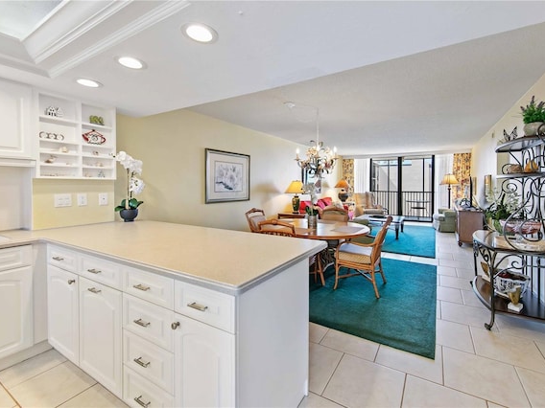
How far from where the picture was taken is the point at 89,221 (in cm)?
273

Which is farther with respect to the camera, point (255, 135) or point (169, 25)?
point (255, 135)

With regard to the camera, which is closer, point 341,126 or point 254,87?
point 254,87

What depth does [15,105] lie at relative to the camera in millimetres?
2193

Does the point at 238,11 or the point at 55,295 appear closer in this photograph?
the point at 238,11

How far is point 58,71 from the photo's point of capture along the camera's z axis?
1988 mm

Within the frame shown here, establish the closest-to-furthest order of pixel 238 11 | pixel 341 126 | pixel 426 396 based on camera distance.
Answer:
pixel 238 11 → pixel 426 396 → pixel 341 126

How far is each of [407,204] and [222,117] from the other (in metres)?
7.99

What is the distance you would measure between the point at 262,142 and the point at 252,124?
0.76 m

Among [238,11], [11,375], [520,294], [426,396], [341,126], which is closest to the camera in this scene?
[238,11]

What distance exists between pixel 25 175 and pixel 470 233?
268 inches

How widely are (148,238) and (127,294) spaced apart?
1.87 ft

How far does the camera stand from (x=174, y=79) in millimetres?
2072

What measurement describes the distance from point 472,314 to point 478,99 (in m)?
2.60

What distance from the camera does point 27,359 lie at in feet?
6.84

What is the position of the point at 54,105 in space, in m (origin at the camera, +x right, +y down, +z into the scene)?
(-1.94, -0.88, 2.45)

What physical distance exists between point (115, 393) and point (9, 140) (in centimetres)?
205

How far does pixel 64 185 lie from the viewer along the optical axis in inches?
101

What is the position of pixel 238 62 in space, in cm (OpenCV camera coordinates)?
(-22, -95, 179)

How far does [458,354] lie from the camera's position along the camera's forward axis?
78.4 inches

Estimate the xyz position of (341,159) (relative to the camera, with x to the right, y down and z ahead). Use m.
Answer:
(2.50, -1.62, 9.56)

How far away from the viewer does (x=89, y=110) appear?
2699mm

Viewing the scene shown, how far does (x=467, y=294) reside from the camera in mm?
3036
